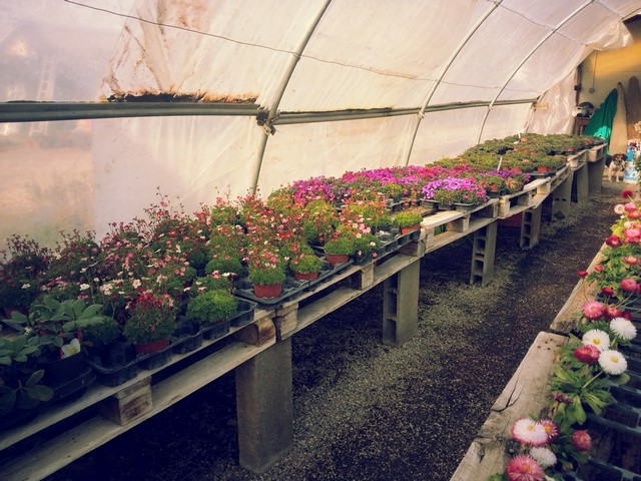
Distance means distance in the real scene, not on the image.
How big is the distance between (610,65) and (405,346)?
1555cm

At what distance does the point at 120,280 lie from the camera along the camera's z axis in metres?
2.57

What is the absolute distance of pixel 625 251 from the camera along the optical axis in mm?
3209

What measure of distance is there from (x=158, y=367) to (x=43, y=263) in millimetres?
1257

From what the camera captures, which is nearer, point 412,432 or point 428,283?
point 412,432

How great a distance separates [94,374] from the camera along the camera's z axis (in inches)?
83.4

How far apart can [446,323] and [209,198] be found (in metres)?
2.77

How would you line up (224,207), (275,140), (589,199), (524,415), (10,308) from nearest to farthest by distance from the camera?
1. (524,415)
2. (10,308)
3. (224,207)
4. (275,140)
5. (589,199)

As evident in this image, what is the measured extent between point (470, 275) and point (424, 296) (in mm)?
1022

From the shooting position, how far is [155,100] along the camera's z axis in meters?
3.68

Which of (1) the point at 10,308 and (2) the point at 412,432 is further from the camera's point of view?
(2) the point at 412,432

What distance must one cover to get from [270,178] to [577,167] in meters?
6.81

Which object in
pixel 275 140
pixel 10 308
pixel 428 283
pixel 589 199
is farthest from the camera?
pixel 589 199

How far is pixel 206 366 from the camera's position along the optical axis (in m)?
2.58

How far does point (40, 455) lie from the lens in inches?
74.5

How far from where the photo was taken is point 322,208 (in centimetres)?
417

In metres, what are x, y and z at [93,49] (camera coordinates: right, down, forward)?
(-1.49, -1.25, 3.17)

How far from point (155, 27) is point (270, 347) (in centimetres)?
233

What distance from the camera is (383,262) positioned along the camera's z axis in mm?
4426

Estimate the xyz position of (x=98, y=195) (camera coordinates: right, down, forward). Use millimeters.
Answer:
(-1653, -332, 3600)

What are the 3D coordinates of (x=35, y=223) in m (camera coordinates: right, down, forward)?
(-1.92, -0.11, 3.26)

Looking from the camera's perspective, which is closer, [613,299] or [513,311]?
[613,299]

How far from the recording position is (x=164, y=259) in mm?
3100
